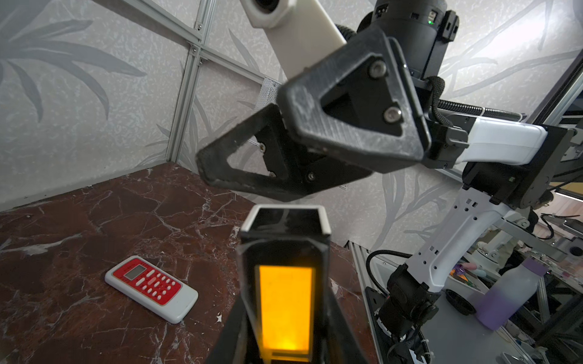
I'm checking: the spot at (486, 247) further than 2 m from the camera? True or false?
false
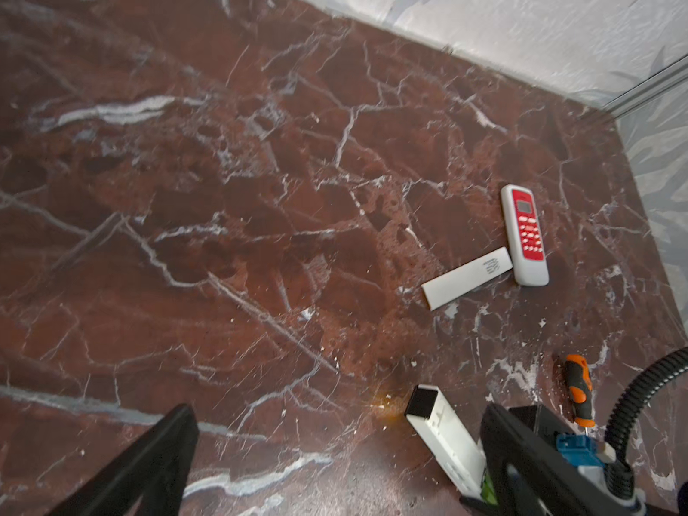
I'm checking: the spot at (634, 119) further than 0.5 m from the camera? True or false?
true
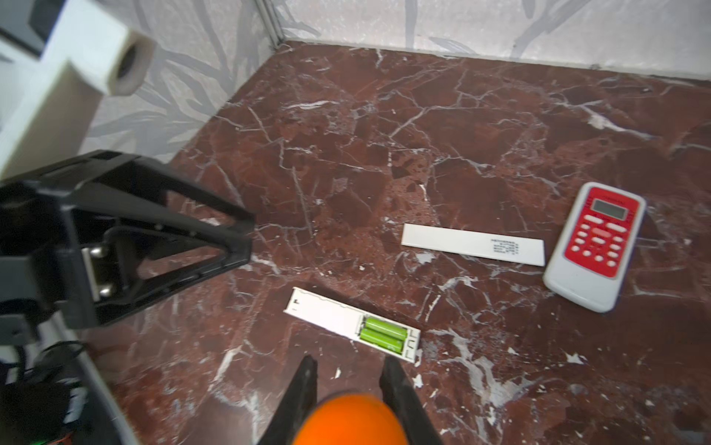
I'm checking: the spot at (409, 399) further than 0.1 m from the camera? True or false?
false
